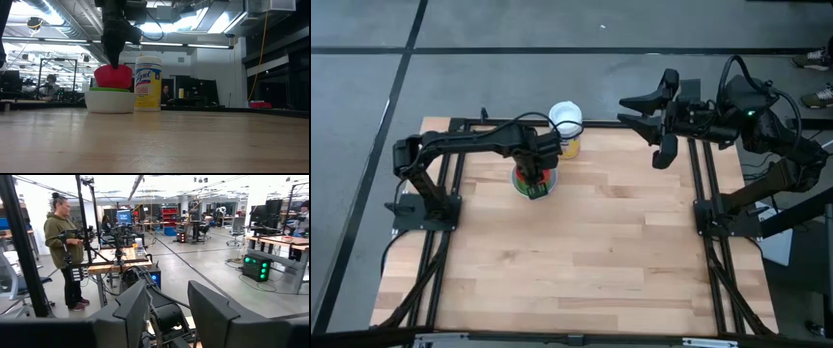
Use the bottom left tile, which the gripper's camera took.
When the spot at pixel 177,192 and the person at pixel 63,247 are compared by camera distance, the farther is the spot at pixel 177,192.
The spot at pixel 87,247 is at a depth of 200 centimetres.
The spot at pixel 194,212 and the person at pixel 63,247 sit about 484 centimetres from each other.
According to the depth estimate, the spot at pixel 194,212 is 570 centimetres from the camera.
